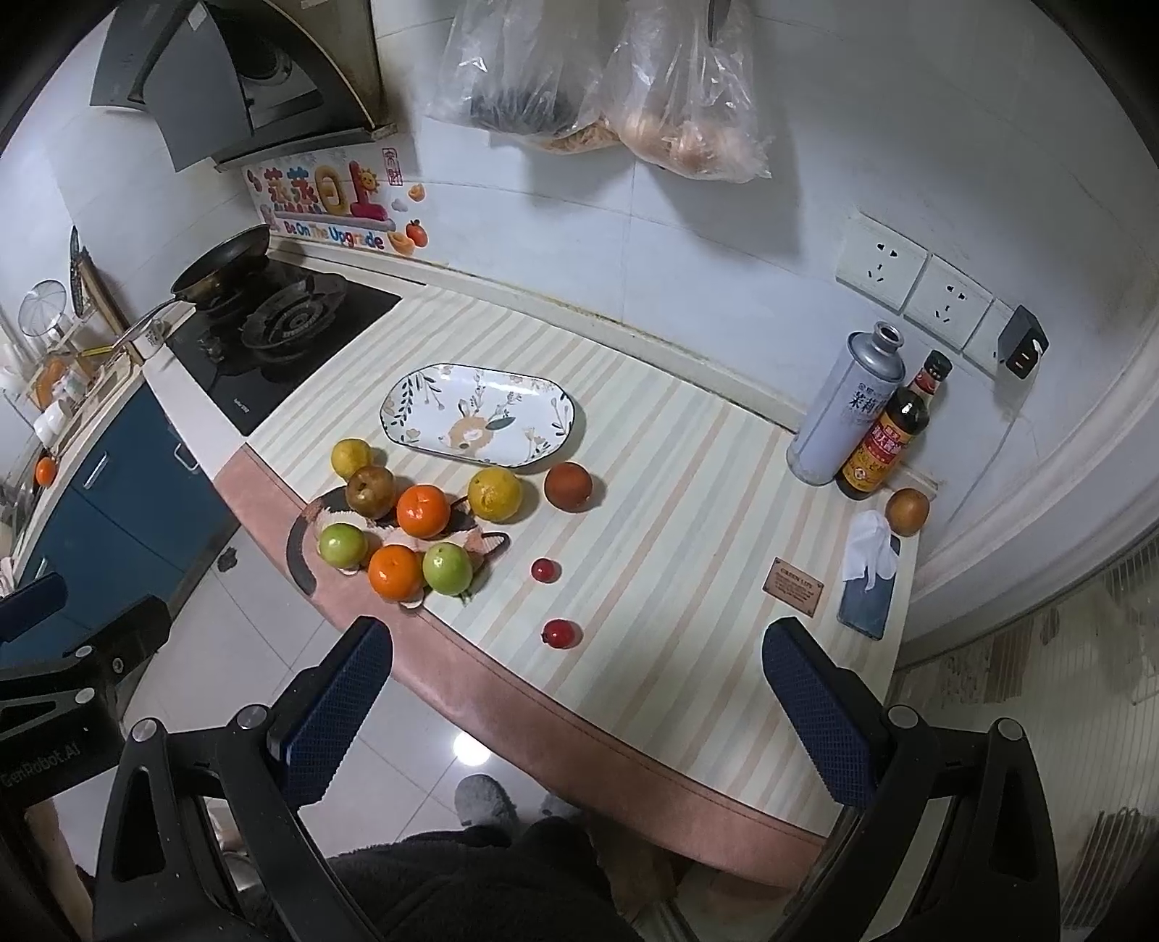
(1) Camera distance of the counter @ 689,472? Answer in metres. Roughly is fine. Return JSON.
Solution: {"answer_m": 0.57}
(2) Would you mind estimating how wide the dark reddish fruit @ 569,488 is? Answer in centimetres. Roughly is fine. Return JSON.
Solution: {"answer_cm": 6}
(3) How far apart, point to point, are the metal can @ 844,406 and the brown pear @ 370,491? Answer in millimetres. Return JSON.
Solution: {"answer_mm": 559}
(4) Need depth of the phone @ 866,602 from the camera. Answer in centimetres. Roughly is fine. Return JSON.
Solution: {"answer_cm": 46}
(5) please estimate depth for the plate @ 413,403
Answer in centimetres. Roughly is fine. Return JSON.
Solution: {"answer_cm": 62}
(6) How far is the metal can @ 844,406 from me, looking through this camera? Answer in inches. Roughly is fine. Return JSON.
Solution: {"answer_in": 17}
